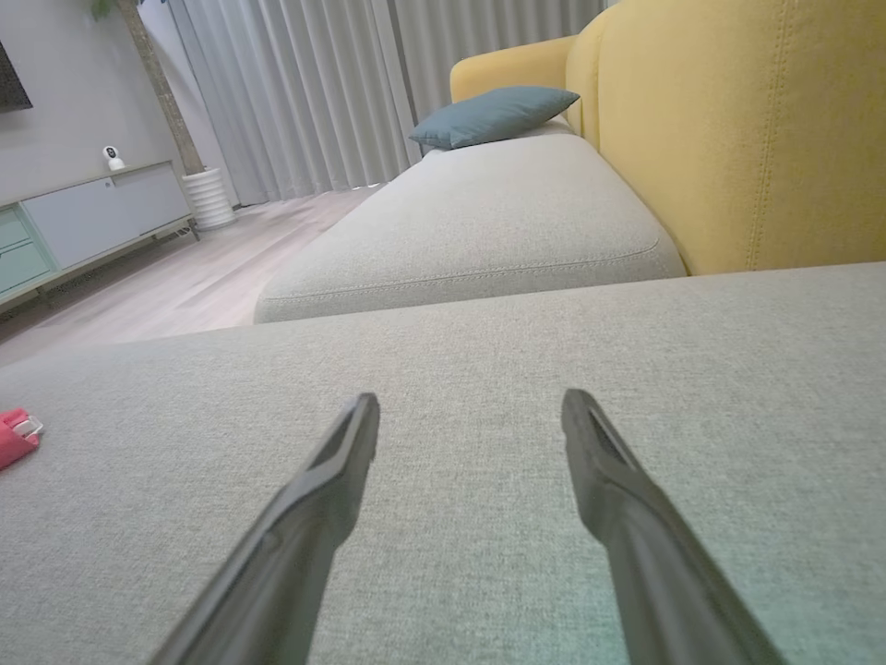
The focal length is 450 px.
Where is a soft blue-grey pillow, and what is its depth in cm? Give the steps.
Pixel: (494, 116)
Opposite edges: (417, 142), (569, 91)
Span in pixels = sqrt((569 - 417)**2 + (142 - 91)**2) = 160 px
Physical span ~ 55.9 cm
Distance = focal length * physical span / span in pixels = 450 * 55.9 / 160 = 157.2 cm
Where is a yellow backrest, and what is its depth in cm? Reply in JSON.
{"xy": [821, 132], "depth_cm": 36.3}
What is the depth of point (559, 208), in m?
0.606
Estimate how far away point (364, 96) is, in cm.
335.9
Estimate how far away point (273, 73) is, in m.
3.363
